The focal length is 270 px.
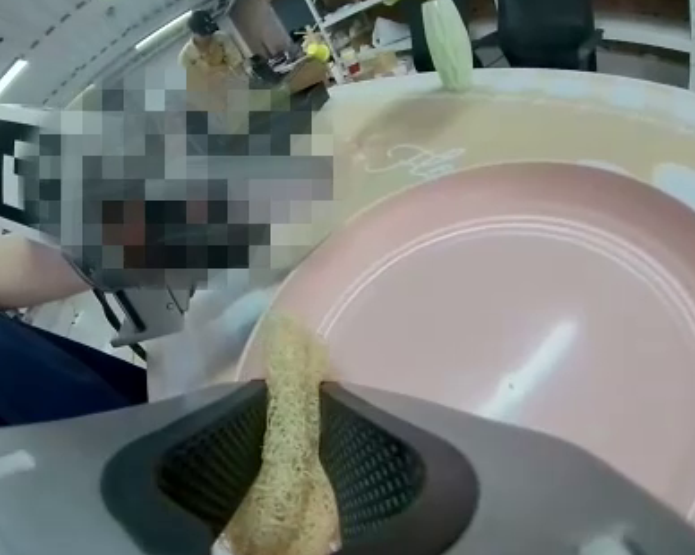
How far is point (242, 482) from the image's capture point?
0.09 meters

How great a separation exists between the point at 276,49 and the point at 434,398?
15.963 feet

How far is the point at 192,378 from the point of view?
0.18m

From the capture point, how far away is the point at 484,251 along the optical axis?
0.521 feet

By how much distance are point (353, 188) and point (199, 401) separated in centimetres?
23.9

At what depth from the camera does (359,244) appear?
17.8 centimetres

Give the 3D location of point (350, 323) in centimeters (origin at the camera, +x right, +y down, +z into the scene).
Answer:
(0.2, 2.7, 16.2)

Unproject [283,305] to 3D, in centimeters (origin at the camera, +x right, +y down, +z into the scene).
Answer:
(-3.7, 1.7, 15.6)

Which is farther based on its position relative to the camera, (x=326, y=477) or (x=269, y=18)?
(x=269, y=18)

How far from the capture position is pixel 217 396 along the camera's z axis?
88 mm

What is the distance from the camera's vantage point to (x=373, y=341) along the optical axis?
0.15 m

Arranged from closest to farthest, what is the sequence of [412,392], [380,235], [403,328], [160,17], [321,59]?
1. [412,392]
2. [403,328]
3. [380,235]
4. [321,59]
5. [160,17]

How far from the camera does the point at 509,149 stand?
217mm

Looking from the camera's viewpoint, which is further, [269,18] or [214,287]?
[269,18]

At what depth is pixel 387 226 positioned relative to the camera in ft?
0.59

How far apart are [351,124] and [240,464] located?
1.434 ft

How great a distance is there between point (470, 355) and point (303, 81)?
117.4 centimetres

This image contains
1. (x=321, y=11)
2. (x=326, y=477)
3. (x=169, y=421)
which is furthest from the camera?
(x=321, y=11)

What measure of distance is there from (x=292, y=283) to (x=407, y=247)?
78mm

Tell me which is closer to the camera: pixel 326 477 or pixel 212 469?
pixel 212 469

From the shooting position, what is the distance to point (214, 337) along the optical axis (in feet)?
0.67

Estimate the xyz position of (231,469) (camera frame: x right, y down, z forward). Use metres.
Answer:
(-0.037, 0.069, 0.080)

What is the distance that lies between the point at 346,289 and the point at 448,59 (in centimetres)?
34.6
